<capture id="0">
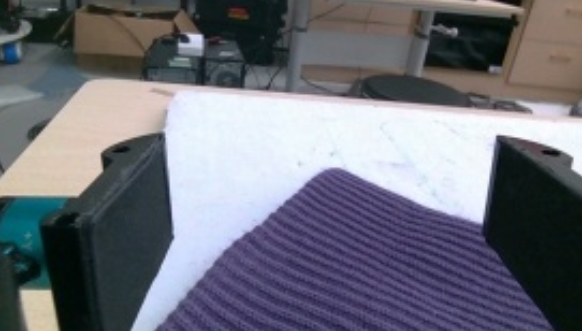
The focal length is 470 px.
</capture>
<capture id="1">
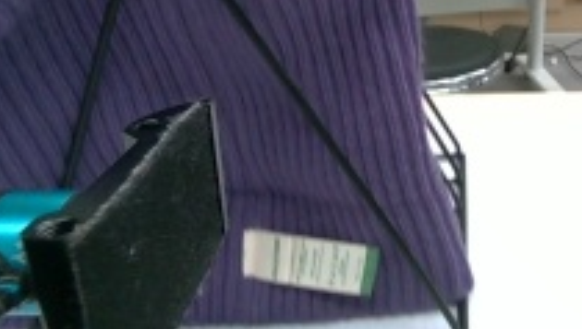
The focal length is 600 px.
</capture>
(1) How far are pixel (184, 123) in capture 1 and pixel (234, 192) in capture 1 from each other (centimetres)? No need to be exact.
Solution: Around 19cm.
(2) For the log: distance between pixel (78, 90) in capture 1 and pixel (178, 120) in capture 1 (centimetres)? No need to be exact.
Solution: Around 15cm, point to point.
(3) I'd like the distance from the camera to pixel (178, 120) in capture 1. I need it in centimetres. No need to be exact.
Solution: The depth is 9cm.
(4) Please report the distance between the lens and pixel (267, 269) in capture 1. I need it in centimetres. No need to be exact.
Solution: It's roughly 27cm from the lens.
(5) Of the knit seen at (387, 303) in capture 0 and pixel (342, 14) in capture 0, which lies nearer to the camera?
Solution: That's the knit seen at (387, 303) in capture 0.
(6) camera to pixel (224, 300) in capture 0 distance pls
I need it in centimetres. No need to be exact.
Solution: Roughly 18cm.
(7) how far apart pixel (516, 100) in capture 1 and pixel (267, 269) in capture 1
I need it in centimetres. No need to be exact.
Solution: approx 29cm
